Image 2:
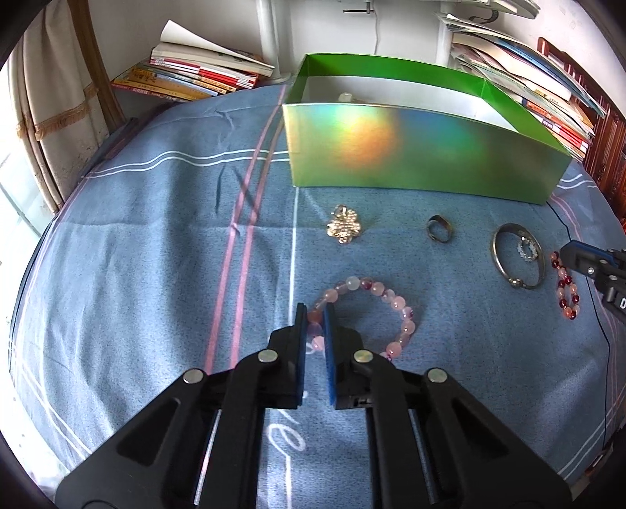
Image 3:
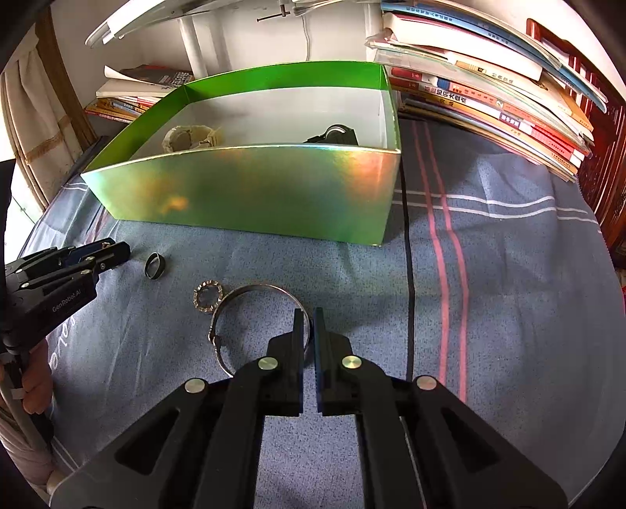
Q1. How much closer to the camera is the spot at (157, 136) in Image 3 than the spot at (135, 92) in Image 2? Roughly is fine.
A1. 3 inches

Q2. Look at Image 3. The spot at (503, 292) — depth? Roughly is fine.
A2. approx. 5 inches

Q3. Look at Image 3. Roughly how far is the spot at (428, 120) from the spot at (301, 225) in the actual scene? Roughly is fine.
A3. approx. 8 inches

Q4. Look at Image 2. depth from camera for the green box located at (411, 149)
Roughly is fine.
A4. approx. 6 inches

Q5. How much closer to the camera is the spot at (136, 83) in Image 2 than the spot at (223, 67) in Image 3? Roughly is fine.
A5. 5 inches

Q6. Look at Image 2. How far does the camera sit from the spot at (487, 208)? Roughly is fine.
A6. approx. 7 inches

